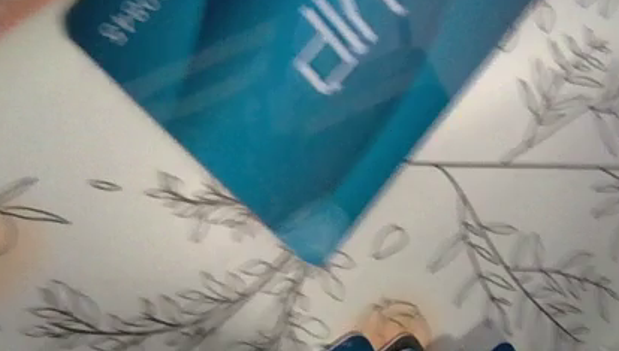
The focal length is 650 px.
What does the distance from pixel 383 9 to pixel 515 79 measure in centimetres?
2.9

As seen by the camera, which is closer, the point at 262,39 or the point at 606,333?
the point at 262,39

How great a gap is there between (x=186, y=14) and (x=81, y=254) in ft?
0.123

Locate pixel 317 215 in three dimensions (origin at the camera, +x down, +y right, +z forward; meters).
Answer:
(0.007, 0.001, 0.104)

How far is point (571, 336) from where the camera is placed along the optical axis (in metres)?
0.129

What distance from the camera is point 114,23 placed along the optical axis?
0.294 ft

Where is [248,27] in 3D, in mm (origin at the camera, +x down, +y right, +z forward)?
(-22, -9, 98)

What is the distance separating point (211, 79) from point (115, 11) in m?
0.016

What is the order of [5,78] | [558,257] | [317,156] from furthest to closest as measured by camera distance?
[558,257] > [317,156] > [5,78]

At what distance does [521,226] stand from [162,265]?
0.067 meters

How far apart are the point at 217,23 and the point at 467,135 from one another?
0.158ft

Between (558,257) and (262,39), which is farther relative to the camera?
(558,257)

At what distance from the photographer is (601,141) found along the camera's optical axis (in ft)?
0.428

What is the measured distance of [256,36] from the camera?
0.099 metres

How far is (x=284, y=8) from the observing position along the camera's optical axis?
0.101 m

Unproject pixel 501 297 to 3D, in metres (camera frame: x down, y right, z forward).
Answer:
(0.023, 0.035, 0.121)

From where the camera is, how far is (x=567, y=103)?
0.126 m

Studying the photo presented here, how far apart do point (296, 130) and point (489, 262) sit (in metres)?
0.045

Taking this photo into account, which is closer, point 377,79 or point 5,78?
point 5,78

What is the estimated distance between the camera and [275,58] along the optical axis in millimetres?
100

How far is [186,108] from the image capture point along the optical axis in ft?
0.310

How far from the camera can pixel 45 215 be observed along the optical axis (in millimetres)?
86

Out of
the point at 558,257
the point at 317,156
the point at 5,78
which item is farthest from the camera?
the point at 558,257
